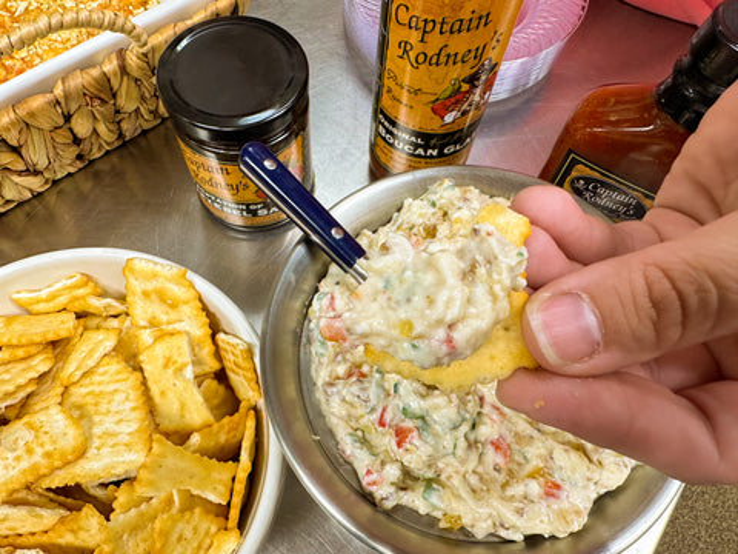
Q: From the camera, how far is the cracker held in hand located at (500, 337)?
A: 31.3 cm
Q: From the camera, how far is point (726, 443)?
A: 30.9 cm
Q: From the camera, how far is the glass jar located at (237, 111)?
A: 35.4 cm
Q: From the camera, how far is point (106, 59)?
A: 39.2 cm
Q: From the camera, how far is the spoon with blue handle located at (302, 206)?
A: 33.9 cm
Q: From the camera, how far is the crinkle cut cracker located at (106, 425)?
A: 36.7 cm
